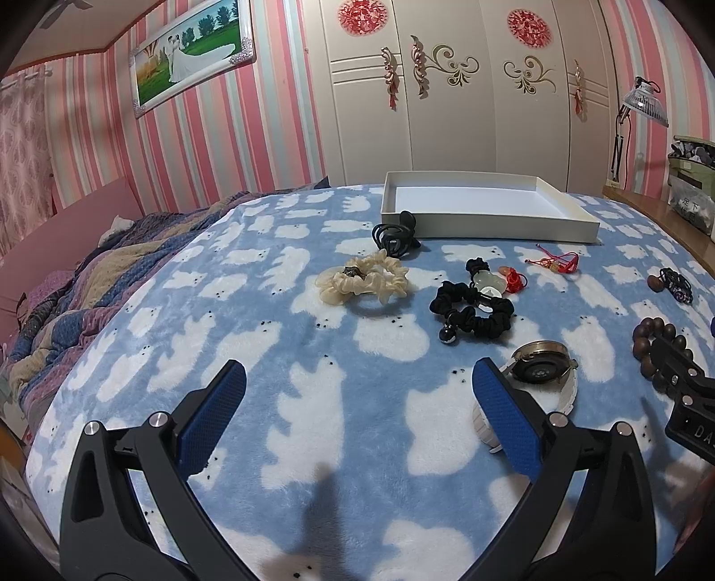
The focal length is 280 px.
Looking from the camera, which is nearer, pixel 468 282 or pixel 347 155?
pixel 468 282

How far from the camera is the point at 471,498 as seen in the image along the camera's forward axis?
0.337ft

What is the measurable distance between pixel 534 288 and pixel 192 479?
0.329m

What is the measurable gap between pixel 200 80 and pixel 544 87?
224.4 centimetres

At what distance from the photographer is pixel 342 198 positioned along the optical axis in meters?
0.511

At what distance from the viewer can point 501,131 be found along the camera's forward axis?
38.46 inches

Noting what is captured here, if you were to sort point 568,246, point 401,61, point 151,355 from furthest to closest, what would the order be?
point 401,61, point 568,246, point 151,355

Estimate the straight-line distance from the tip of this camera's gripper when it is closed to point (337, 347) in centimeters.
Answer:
8.2

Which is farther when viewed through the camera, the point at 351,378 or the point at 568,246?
the point at 568,246

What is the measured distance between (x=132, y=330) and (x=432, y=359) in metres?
0.328

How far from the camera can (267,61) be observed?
1.350 metres

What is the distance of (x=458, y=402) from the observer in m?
0.156

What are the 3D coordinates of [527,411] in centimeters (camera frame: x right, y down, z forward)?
(5.4, 4.0, 6.9)

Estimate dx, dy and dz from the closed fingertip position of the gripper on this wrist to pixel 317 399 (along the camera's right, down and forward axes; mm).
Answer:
(-26, 41, 41)

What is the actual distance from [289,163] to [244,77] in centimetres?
77.5

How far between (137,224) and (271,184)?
1194mm

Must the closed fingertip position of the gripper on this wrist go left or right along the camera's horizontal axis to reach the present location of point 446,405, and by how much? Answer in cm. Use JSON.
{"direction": "right", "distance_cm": 5.6}

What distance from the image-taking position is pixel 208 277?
32.3cm

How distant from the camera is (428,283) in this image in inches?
10.39

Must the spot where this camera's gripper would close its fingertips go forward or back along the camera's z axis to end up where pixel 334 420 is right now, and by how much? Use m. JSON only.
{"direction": "forward", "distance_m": 0.026}

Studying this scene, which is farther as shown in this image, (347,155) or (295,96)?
(295,96)

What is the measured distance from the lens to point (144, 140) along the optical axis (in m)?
1.721

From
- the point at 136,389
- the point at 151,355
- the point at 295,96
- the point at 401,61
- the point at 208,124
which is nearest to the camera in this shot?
the point at 136,389

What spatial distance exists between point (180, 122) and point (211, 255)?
2.187 m

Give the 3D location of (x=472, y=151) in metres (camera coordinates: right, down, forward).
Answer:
(0.520, -0.601, 1.063)

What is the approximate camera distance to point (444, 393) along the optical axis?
0.536ft

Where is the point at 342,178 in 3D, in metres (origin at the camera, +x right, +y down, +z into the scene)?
(-0.068, -0.500, 1.234)
